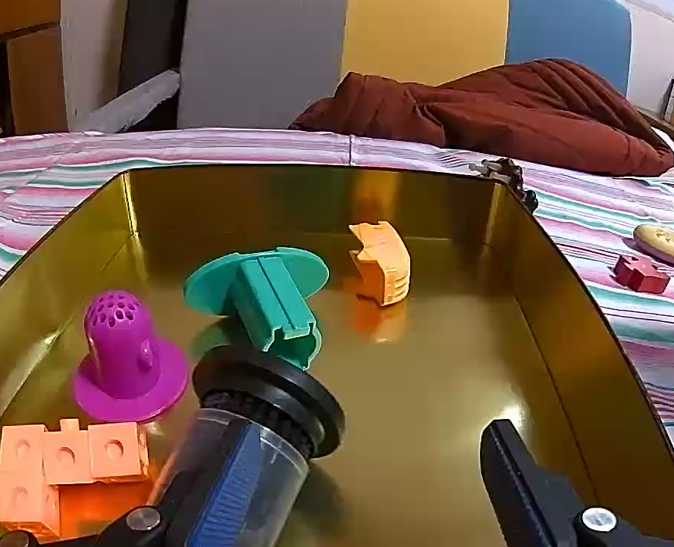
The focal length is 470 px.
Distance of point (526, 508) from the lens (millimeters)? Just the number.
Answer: 75
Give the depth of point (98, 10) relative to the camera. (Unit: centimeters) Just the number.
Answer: 111.7
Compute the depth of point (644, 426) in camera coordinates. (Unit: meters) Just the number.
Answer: 0.133
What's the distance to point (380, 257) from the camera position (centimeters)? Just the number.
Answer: 25.9
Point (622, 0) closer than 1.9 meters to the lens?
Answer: Yes
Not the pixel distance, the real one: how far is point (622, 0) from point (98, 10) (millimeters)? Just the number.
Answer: 1645
